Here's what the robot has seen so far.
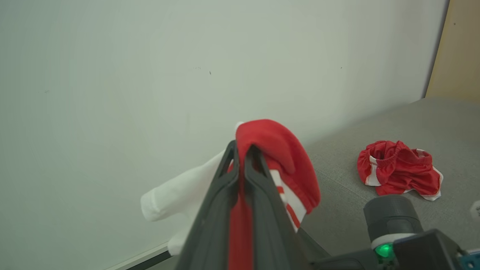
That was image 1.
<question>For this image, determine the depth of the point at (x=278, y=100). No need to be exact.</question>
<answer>approximately 711mm</answer>
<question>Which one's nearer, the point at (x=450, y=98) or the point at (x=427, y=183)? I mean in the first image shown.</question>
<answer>the point at (x=427, y=183)</answer>
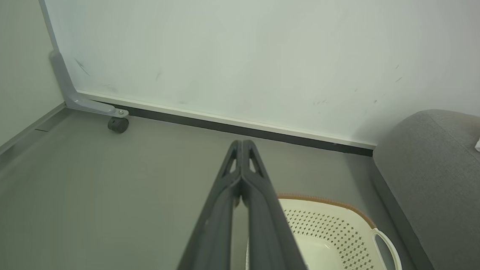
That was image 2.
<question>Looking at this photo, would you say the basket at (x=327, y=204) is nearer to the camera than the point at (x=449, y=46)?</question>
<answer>yes</answer>
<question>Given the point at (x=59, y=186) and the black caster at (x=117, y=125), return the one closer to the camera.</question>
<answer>the point at (x=59, y=186)</answer>
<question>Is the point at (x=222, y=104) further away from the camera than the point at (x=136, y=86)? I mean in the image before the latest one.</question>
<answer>yes</answer>
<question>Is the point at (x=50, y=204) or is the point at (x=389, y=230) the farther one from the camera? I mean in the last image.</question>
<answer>the point at (x=389, y=230)</answer>
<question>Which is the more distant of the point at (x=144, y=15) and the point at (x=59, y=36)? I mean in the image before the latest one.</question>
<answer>the point at (x=144, y=15)</answer>
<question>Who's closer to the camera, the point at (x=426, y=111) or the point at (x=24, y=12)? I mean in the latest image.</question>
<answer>the point at (x=24, y=12)</answer>
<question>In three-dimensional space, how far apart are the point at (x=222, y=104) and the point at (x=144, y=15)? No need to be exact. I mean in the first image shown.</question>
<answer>approximately 285mm</answer>
